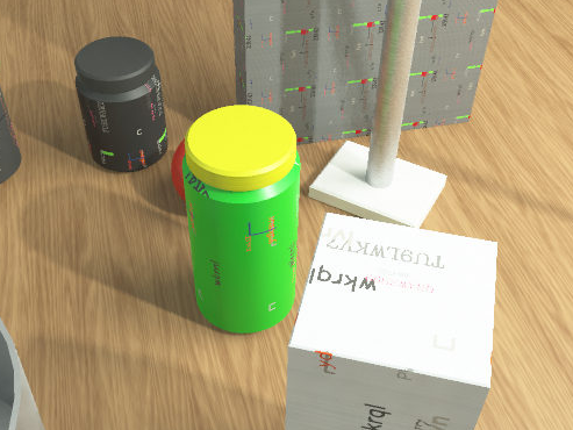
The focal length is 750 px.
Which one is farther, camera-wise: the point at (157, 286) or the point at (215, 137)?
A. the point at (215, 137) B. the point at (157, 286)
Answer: B
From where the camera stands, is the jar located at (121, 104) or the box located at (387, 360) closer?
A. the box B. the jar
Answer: A
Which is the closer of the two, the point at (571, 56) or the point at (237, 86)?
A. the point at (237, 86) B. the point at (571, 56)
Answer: A
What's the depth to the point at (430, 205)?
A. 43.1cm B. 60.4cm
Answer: B
